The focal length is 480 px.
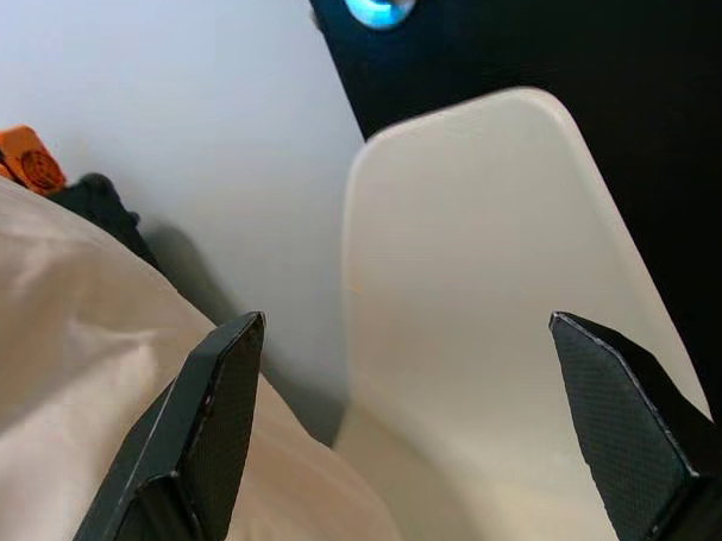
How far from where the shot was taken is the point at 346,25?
441 mm

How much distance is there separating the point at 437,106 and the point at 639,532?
1.341 ft

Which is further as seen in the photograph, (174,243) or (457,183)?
(174,243)

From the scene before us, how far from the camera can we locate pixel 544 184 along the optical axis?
1.172ft

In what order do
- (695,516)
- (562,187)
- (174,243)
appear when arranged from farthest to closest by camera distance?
1. (174,243)
2. (562,187)
3. (695,516)

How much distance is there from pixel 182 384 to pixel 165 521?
0.021 metres

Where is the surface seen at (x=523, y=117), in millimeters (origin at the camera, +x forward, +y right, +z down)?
(359, 123, -115)

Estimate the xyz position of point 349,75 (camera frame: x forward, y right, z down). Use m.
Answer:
(0.459, -0.011, -0.187)

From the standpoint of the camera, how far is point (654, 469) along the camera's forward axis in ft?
0.235

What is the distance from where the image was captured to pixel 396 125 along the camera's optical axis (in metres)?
0.436

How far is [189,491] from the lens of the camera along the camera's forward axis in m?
0.070

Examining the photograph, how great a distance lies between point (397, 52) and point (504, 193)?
165mm

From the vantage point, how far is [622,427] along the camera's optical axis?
0.081 metres

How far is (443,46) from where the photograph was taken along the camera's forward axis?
0.410 meters

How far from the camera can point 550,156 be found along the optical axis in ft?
1.154

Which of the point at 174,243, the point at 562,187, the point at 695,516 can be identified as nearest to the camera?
the point at 695,516

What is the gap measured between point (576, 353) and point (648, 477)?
2.9 centimetres

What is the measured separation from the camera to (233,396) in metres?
0.087

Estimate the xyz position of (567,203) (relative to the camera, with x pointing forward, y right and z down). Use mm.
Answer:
(352, 153, -49)

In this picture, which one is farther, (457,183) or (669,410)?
(457,183)

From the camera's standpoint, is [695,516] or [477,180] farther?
[477,180]

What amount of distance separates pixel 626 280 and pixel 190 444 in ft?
1.170
